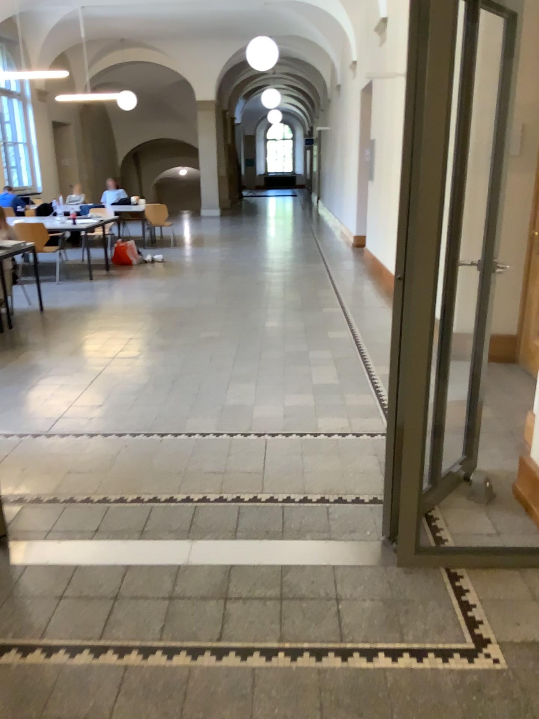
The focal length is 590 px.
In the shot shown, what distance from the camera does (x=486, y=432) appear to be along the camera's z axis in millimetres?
2777

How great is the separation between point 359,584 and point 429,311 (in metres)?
1.04

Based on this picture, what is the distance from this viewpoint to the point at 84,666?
186 cm

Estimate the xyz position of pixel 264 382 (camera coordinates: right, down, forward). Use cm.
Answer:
(-3, 22, 426)

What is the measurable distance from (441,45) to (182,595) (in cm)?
207

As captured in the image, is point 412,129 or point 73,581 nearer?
point 412,129

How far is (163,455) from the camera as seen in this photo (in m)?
3.22

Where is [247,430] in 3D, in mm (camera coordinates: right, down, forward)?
(-126, 463, 3525)

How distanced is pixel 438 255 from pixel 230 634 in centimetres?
144

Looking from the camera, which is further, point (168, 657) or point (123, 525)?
point (123, 525)

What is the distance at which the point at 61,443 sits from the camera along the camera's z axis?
336 cm

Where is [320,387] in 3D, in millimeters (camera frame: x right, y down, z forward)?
(359, 250, 4129)

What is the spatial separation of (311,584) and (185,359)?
277 cm

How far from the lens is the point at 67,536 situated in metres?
2.51

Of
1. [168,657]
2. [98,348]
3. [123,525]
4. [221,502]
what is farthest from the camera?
[98,348]

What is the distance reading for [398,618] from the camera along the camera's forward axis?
204cm

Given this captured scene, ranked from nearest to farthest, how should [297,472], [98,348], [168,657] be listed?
[168,657] → [297,472] → [98,348]

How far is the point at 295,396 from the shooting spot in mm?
4004

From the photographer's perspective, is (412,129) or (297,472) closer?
(412,129)

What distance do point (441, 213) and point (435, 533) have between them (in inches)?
51.7

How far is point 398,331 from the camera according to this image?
7.05ft

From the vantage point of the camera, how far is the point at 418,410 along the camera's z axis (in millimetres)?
2213

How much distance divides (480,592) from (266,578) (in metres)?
0.78
